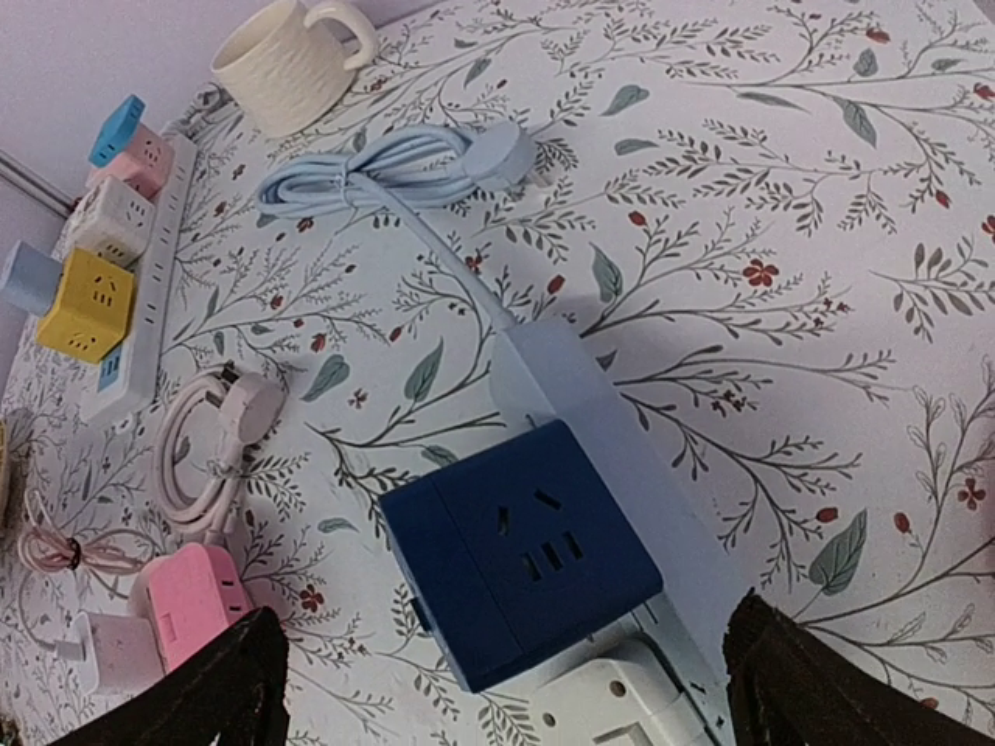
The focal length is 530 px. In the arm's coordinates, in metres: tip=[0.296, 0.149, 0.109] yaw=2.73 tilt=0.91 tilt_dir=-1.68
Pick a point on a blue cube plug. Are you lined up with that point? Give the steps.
Blue cube plug: at (520, 552)
Where the gripper would land if lowered straight down: (550, 629)
Offset right in the picture ≈ -0.007 m
Offset up in the picture ≈ 0.020 m
Picture right, in the arm's axes = (cos(yaw), sin(yaw)) = (cos(2.73), sin(2.73)) = (-0.916, 0.400)
Picture up, in the arm's axes = (-sin(yaw), cos(yaw)) = (-0.400, -0.916)
Move = offset right · picture right + offset up · picture up = -0.007 · (-0.916, 0.400) + 0.020 · (-0.400, -0.916) = (-0.002, -0.021) m
New position = tip + move = (0.296, 0.149) + (-0.002, -0.021) = (0.294, 0.128) m
Length of the move = √((-0.002)² + (-0.021)²) = 0.021 m
Lined up (within 0.02 m)? 0.021 ≥ 0.02, so no
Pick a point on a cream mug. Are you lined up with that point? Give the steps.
Cream mug: at (282, 66)
Where the gripper would land if lowered straight down: (550, 629)
Offset right in the picture ≈ -0.183 m
Offset up in the picture ≈ 0.350 m
Picture right, in the arm's axes = (cos(yaw), sin(yaw)) = (cos(2.73), sin(2.73)) = (-0.916, 0.400)
Picture up, in the arm's axes = (-sin(yaw), cos(yaw)) = (-0.400, -0.916)
Move = offset right · picture right + offset up · picture up = -0.183 · (-0.916, 0.400) + 0.350 · (-0.400, -0.916) = (0.028, -0.394) m
New position = tip + move = (0.296, 0.149) + (0.028, -0.394) = (0.324, -0.245) m
Length of the move = √(0.028² + (-0.394)²) = 0.395 m
Lined up (within 0.02 m)? 0.395 ≥ 0.02, so no
